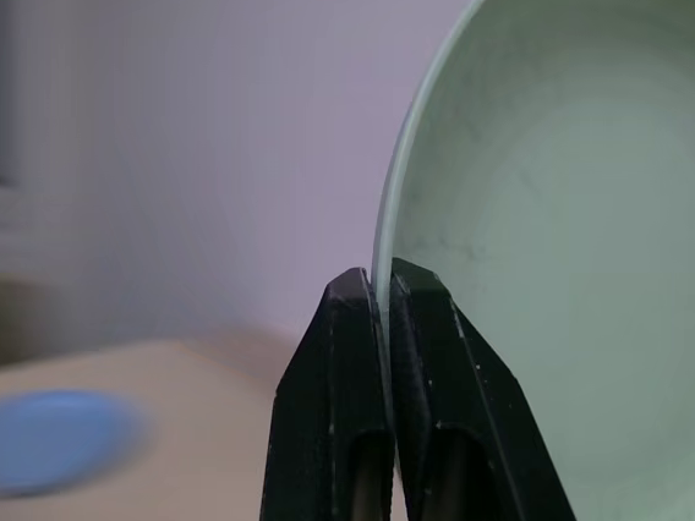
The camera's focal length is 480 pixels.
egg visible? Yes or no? no
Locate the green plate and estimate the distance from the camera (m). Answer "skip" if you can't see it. column 554, row 266, 0.122 m
